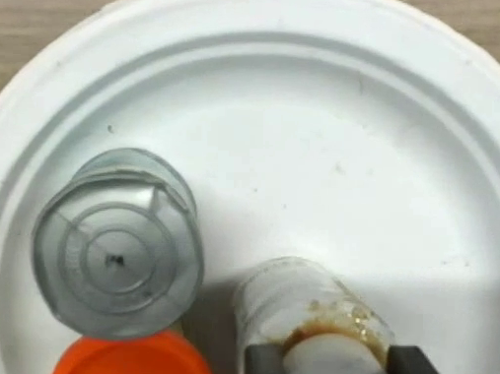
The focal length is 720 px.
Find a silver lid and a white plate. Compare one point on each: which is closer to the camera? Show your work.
Silver lid: at (116, 244), depth: about 18.3 cm
White plate: at (357, 141), depth: about 23.9 cm
Comparison: 18.3 < 23.9
Answer: silver lid
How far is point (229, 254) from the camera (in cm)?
25.1
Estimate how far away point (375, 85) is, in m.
0.224
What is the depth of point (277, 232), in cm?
24.9
